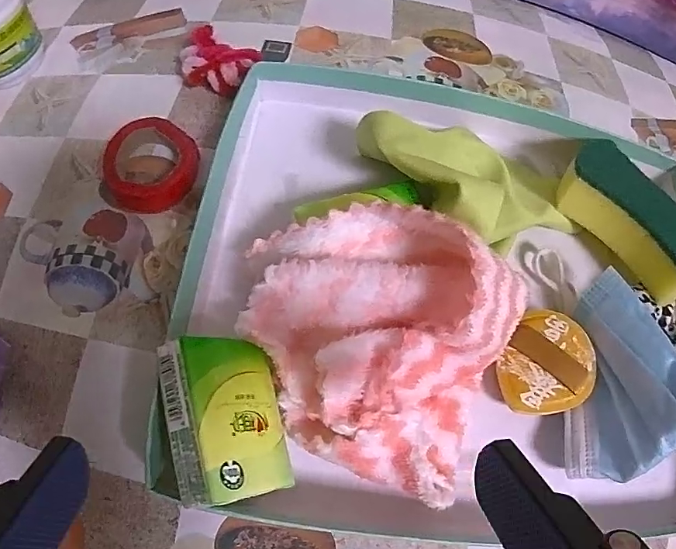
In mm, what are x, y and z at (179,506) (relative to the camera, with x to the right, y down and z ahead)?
(-68, 103, 184)

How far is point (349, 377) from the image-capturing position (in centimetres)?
17.7

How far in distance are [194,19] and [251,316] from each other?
0.835 feet

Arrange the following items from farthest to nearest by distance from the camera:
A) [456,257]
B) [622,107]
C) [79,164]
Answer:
[622,107], [79,164], [456,257]

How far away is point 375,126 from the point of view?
22.0 centimetres

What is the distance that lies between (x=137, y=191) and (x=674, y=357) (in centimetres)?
27.5

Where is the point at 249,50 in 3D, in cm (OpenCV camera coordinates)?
(-5.1, -14.0, 26.9)

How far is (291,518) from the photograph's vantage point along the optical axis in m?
0.185

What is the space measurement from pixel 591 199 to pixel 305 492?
0.663ft

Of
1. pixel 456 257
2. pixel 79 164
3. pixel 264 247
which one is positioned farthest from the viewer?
pixel 79 164

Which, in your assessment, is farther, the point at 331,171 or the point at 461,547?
the point at 331,171

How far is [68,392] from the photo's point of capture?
0.652 ft

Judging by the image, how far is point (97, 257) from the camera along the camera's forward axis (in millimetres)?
228

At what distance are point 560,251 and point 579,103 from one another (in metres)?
0.140

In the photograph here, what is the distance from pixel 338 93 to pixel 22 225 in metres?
0.202

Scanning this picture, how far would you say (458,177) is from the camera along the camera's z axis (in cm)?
19.8

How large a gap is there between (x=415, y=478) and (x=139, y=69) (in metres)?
0.302

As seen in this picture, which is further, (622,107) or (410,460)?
(622,107)

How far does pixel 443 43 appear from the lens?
32.0cm

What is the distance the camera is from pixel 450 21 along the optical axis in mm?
333

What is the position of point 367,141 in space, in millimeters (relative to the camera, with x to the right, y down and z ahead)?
(15, -66, 229)

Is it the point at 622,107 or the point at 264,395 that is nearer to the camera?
the point at 264,395

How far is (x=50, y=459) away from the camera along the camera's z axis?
0.081m
